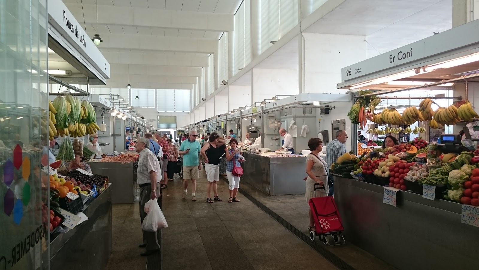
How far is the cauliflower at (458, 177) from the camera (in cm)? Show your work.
Endpoints: (447, 177), (468, 177)
Real size ≈ 21.9 cm
Size in the image = 468 - 447 = 21 px
Focal length ≈ 330 px
Depth = focal length * real size / size in the image = 330 * 21.9 / 21 = 344.1 cm
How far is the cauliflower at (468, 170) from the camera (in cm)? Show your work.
Endpoints: (460, 168), (471, 174)
Real size ≈ 13.3 cm
Size in the image = sqrt((471 - 460)^2 + (174 - 168)^2) = 13 px
Depth = focal length * real size / size in the image = 330 * 13.3 / 13 = 337.6 cm
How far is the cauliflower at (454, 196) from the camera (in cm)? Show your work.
Endpoints: (447, 194), (462, 194)
Real size ≈ 15.8 cm
Size in the image = 462 - 447 = 15 px
Depth = focal length * real size / size in the image = 330 * 15.8 / 15 = 347.6 cm
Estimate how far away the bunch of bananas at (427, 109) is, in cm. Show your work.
Endpoints: (425, 98), (427, 120)
Real size ≈ 36.4 cm
Size in the image = sqrt((427 - 425)^2 + (120 - 98)^2) = 22 px
Depth = focal length * real size / size in the image = 330 * 36.4 / 22 = 546.0 cm
